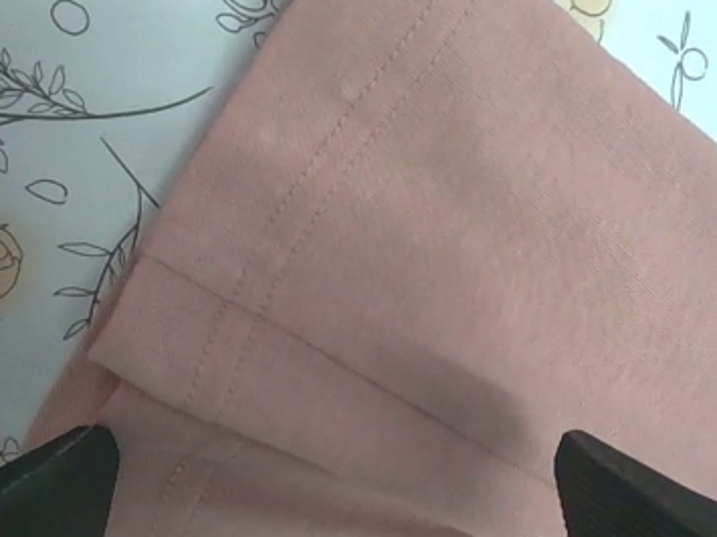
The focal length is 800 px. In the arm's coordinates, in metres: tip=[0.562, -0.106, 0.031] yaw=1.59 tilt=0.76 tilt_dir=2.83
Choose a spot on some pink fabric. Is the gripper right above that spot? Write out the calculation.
Pink fabric: at (443, 249)
Going straight down, the gripper lands at: (317, 437)
Offset right in the image ≈ 0.026 m
Offset up in the image ≈ 0.037 m
Image right, in the arm's axes = (cos(yaw), sin(yaw)) = (cos(1.59), sin(1.59)) = (-0.019, 1.000)
Image up, in the arm's axes = (-sin(yaw), cos(yaw)) = (-1.000, -0.019)
Move = offset right * image right + offset up * image up = 0.026 * (-0.019, 1.000) + 0.037 * (-1.000, -0.019) = (-0.037, 0.025) m
Goal = tip + move = (0.562, -0.106) + (-0.037, 0.025) = (0.525, -0.081) m
Length of the move = sqrt((-0.037)^2 + 0.025^2) = 0.045 m
Lined up (within 0.02 m)? 0.045 >= 0.02, so no
